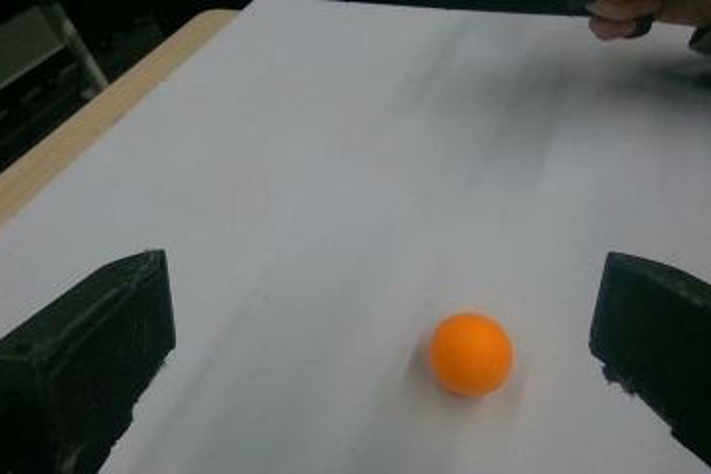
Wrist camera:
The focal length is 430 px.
The estimated width of the orange ball is four centimetres.
The depth of the orange ball is twenty centimetres.
